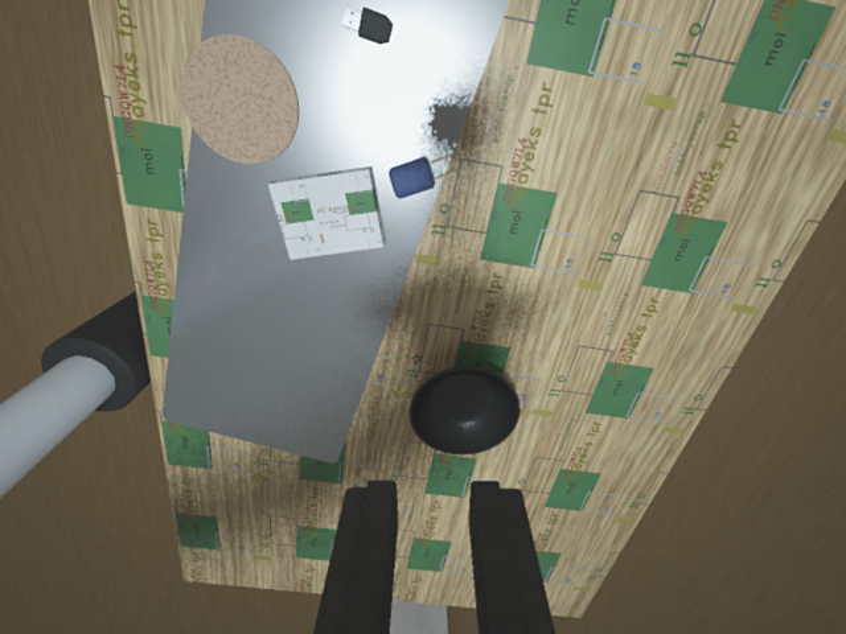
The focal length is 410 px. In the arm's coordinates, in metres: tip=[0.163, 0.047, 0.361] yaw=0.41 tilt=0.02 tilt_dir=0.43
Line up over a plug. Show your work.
Plug: at (414, 176)
Where the gripper would land: (425, 230)
Gap right in the image ≈ -0.008 m
Gap up in the image ≈ 0.049 m
Image right, in the arm's axes = (cos(yaw), sin(yaw)) = (cos(0.41), sin(0.41)) = (0.917, 0.399)
Image up, in the arm's axes = (-sin(yaw), cos(yaw)) = (-0.399, 0.917)
Move = gap right × image right + gap up × image up = -0.008 × (0.917, 0.399) + 0.049 × (-0.399, 0.917) = (-0.027, 0.042) m
Target = tip + move = (0.163, 0.047) + (-0.027, 0.042) = (0.136, 0.089) m
Length of the move = √((-0.027)² + 0.042²) = 0.050 m
Lined up before moving (within 0.02 m)? 0.050 ≥ 0.02, so no
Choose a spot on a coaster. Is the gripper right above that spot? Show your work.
Coaster: at (239, 98)
Where the gripper would land: (425, 230)
Gap right in the image ≈ -0.140 m
Gap up in the image ≈ 0.107 m
Image right, in the arm's axes = (cos(yaw), sin(yaw)) = (cos(0.41), sin(0.41)) = (0.917, 0.399)
Image up, in the arm's axes = (-sin(yaw), cos(yaw)) = (-0.399, 0.917)
Move = gap right × image right + gap up × image up = -0.140 × (0.917, 0.399) + 0.107 × (-0.399, 0.917) = (-0.171, 0.042) m
Target = tip + move = (0.163, 0.047) + (-0.171, 0.042) = (-0.008, 0.089) m
Length of the move = √((-0.171)² + 0.042²) = 0.176 m
Lined up (within 0.02 m)? 0.176 ≥ 0.02, so no
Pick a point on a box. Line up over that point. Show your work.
Box: at (328, 213)
Where the gripper would land: (425, 230)
Gap right in the image ≈ -0.078 m
Gap up in the image ≈ 0.023 m
Image right, in the arm's axes = (cos(yaw), sin(yaw)) = (cos(0.41), sin(0.41)) = (0.917, 0.399)
Image up, in the arm's axes = (-sin(yaw), cos(yaw)) = (-0.399, 0.917)
Move = gap right × image right + gap up × image up = -0.078 × (0.917, 0.399) + 0.023 × (-0.399, 0.917) = (-0.081, -0.010) m
Target = tip + move = (0.163, 0.047) + (-0.081, -0.010) = (0.082, 0.037) m
Length of the move = √((-0.081)² + (-0.010)²) = 0.082 m
Lined up before moving (within 0.02 m)? 0.082 ≥ 0.02, so no
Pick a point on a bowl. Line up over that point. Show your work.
Bowl: at (464, 411)
Where the gripper would land: (425, 230)
Gap right in the image ≈ 0.040 m
Gap up in the image ≈ -0.201 m
Image right, in the arm's axes = (cos(yaw), sin(yaw)) = (cos(0.41), sin(0.41)) = (0.917, 0.399)
Image up, in the arm's axes = (-sin(yaw), cos(yaw)) = (-0.399, 0.917)
Move = gap right × image right + gap up × image up = 0.040 × (0.917, 0.399) + (-0.201) × (-0.399, 0.917) = (0.117, -0.168) m
Target = tip + move = (0.163, 0.047) + (0.117, -0.168) = (0.280, -0.121) m
Length of the move = √(0.117² + (-0.168)²) = 0.205 m
Lined up before moving (within 0.02 m)? 0.205 ≥ 0.02, so no
